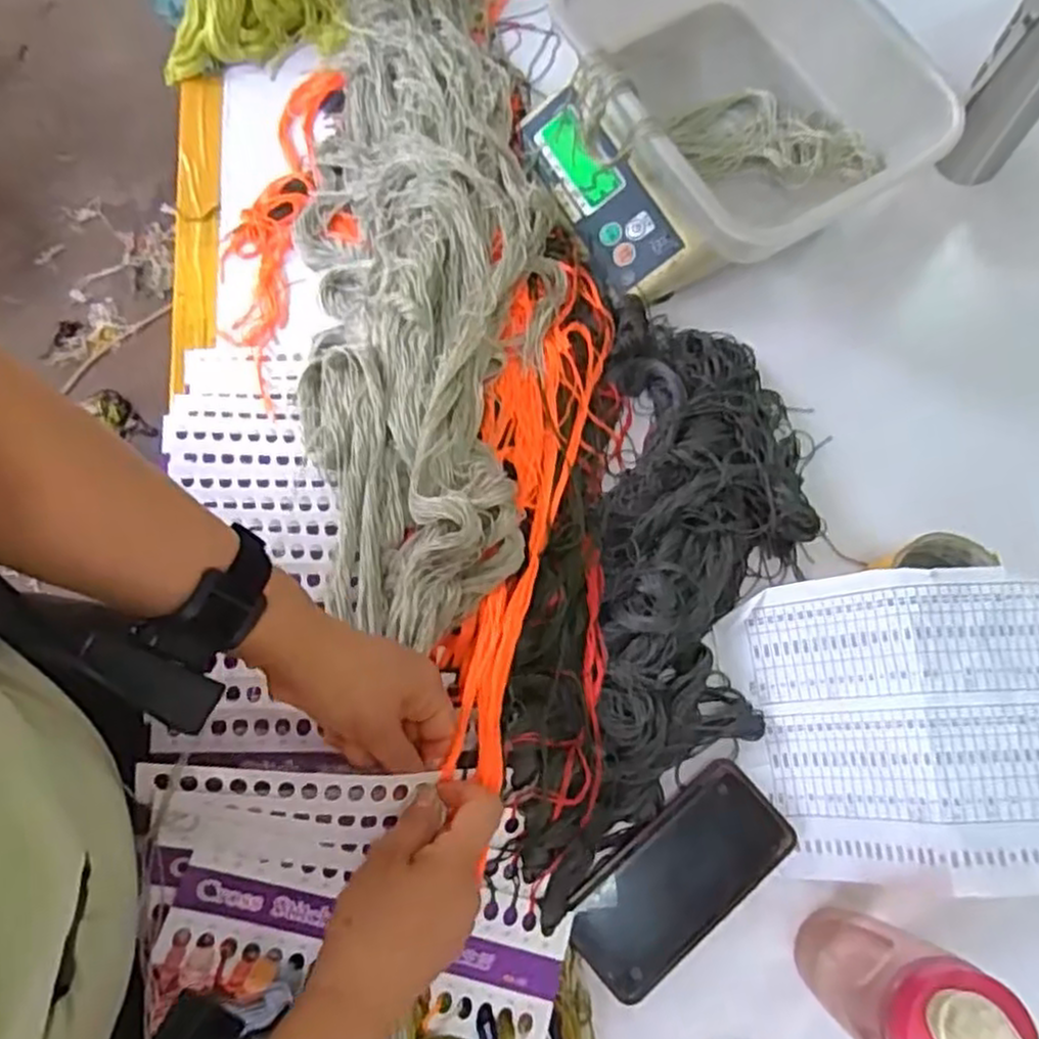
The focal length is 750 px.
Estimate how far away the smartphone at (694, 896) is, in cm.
52.7
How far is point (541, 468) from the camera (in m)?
0.536
